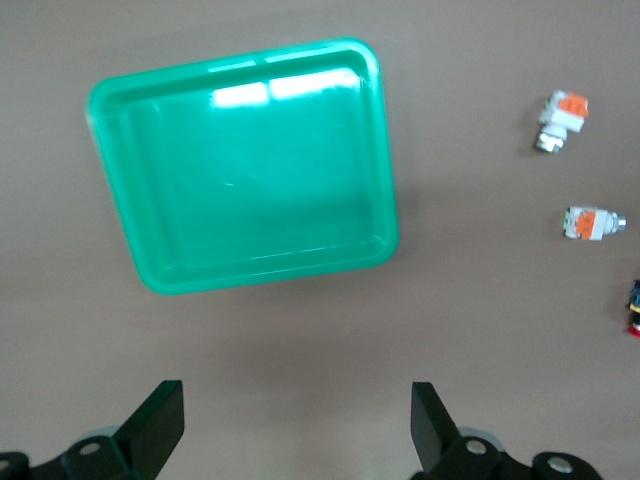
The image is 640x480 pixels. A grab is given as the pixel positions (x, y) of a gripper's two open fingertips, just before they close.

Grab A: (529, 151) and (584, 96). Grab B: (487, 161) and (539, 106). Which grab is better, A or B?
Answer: A

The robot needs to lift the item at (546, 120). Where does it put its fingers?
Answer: [[531, 114], [577, 132]]

